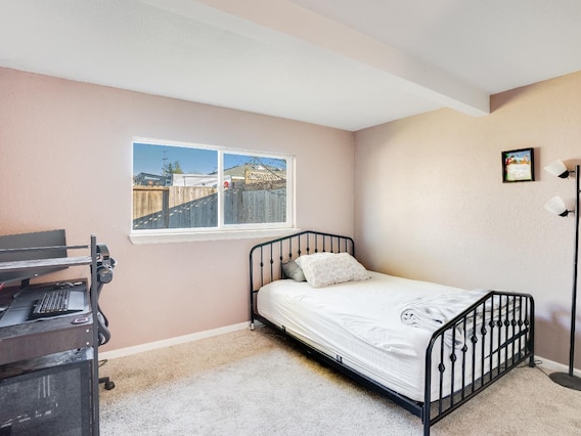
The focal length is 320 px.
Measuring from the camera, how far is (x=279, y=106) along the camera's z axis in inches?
131

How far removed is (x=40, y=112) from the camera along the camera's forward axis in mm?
2510

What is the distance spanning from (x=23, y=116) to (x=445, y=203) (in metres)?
3.76

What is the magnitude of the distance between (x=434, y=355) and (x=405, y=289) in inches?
50.9

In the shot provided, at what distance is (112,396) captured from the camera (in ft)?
7.45

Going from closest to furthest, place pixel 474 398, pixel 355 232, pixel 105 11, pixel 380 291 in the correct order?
pixel 105 11, pixel 474 398, pixel 380 291, pixel 355 232

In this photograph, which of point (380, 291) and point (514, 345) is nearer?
point (514, 345)

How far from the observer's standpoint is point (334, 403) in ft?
7.12

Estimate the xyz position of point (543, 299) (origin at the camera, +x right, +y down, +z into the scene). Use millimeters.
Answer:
(2092, 672, 2679)

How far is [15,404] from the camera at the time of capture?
1.60 meters

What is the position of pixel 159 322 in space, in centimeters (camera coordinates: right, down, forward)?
(-122, 97, 302)

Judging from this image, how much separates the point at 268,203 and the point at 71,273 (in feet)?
6.70

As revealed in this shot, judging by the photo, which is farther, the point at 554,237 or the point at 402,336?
the point at 554,237

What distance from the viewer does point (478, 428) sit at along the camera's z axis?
191 centimetres

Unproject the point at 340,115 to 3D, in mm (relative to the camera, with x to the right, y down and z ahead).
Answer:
(554, -1148, 3627)

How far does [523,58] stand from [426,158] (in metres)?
1.32

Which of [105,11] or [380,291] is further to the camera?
[380,291]

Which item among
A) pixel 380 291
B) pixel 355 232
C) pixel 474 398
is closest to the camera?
pixel 474 398

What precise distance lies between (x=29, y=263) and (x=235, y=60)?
175cm

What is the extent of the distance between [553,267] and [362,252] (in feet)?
6.63

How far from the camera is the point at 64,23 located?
1820 mm

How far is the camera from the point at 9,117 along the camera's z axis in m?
2.40

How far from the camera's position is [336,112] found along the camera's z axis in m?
3.51
